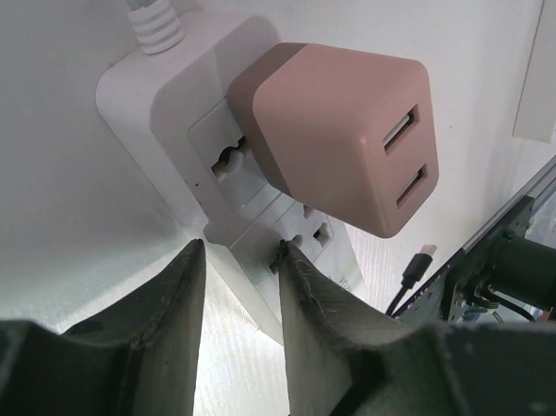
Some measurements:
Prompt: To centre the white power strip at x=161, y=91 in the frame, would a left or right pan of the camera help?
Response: Left.

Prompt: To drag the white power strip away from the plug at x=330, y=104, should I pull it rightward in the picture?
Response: No.

